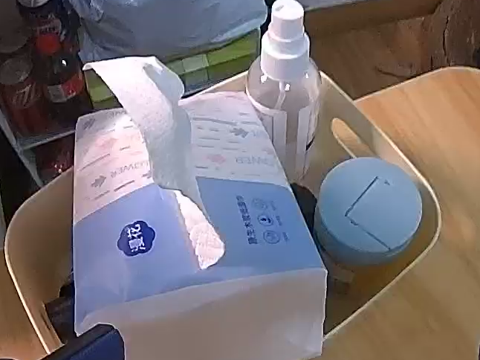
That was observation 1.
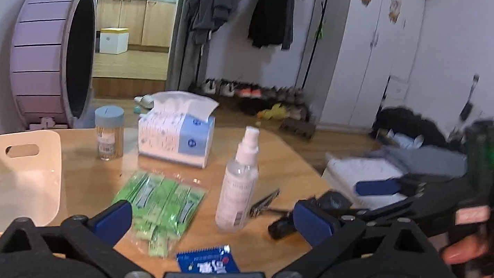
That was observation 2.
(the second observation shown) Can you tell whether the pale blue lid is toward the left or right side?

left

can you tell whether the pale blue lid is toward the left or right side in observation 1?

right

